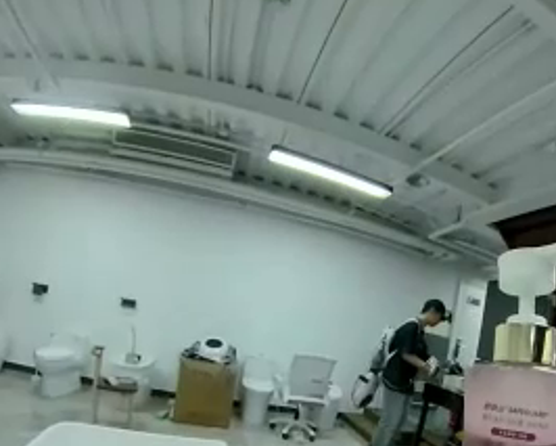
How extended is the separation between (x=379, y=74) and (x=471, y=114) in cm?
76.3

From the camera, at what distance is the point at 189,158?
3480 mm

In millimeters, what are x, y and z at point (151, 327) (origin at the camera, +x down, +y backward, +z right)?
(1162, -3544, -1536)

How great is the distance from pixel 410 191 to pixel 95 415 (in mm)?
3966

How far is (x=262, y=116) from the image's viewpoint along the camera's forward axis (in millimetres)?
2708

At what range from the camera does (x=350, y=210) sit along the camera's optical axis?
13.788 feet

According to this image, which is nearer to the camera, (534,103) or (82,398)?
(534,103)

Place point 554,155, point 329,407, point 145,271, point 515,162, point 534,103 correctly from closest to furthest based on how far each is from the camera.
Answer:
point 534,103
point 554,155
point 515,162
point 329,407
point 145,271

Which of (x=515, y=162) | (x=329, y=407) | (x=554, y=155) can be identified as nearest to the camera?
(x=554, y=155)

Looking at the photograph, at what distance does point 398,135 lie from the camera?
2802 mm

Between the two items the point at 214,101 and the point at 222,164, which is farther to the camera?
the point at 222,164

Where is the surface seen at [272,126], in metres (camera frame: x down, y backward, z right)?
(-0.854, -2.921, -0.053)

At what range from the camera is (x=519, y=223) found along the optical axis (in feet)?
10.02

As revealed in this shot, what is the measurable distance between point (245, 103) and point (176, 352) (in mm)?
2767

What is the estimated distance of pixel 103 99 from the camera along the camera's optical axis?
3146mm

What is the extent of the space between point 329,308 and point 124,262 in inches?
102.48

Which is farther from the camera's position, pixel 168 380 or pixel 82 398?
pixel 168 380

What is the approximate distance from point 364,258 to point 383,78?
98.80 inches

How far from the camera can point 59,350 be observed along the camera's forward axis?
2838mm

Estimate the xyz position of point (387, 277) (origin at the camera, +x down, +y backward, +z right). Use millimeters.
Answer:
(707, -4194, 1521)

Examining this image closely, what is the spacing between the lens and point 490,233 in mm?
3525

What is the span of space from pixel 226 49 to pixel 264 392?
3.12 metres

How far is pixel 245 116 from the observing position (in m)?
2.75
